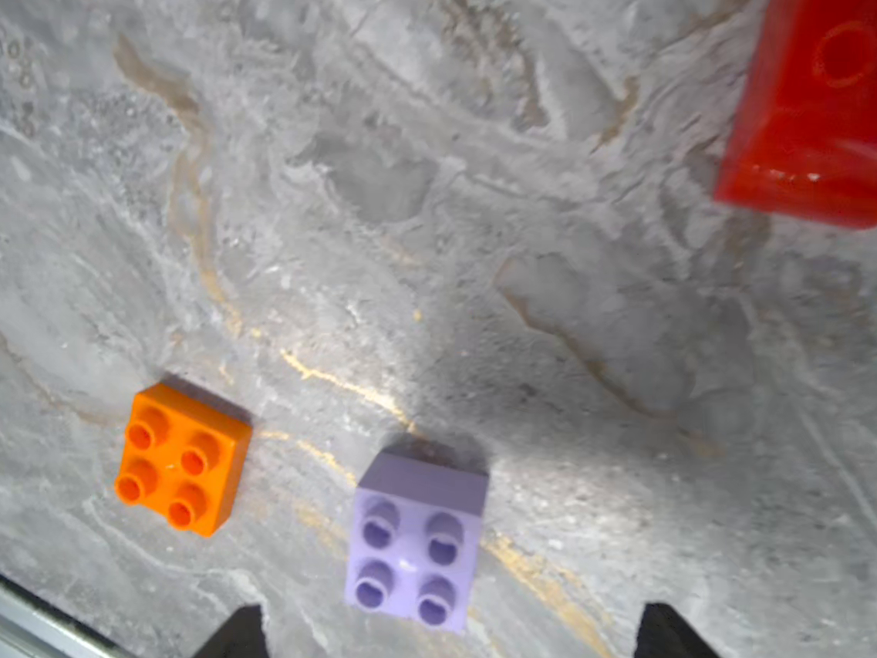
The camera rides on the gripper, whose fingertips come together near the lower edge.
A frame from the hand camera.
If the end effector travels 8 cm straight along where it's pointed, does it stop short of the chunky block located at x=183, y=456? no
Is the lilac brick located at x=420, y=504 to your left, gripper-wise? yes
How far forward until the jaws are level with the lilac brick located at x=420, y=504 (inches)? about 1.3 in
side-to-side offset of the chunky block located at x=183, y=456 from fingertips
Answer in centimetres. 7.6 cm left
